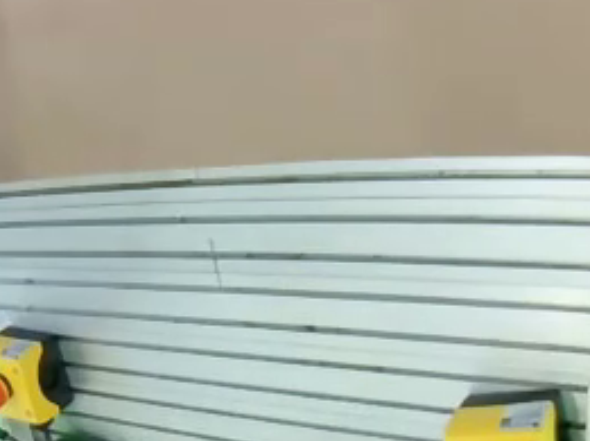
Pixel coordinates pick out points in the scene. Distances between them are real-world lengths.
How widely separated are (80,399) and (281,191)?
35.6 centimetres

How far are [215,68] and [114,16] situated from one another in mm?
71

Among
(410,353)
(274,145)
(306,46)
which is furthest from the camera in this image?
(410,353)

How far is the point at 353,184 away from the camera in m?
0.575

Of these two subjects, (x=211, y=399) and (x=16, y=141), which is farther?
(x=211, y=399)

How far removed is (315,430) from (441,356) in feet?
0.478

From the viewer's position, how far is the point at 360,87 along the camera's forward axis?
39.6 cm

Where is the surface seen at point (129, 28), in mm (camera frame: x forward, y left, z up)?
(445, 90, 109)

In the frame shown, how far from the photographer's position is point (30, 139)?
1.675ft

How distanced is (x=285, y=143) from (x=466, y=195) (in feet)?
0.533

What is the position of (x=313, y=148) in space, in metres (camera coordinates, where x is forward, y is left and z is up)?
(0.419, -0.009, 0.037)

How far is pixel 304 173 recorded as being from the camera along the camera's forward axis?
1.938ft

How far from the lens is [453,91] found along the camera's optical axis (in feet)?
1.228

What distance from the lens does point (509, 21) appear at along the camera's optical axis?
35.0cm

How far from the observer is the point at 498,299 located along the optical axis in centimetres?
55.1

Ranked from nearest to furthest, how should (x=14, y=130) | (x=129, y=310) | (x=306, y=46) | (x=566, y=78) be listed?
(x=566, y=78) < (x=306, y=46) < (x=14, y=130) < (x=129, y=310)

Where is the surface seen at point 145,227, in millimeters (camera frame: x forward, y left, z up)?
(682, 125, -5)

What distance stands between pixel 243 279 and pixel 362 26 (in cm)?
31.2

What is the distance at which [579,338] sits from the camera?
1.739 ft

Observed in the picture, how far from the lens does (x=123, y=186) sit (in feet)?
2.226

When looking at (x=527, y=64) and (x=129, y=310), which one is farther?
(x=129, y=310)

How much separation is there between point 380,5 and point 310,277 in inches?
11.18

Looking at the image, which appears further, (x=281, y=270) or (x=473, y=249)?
(x=281, y=270)
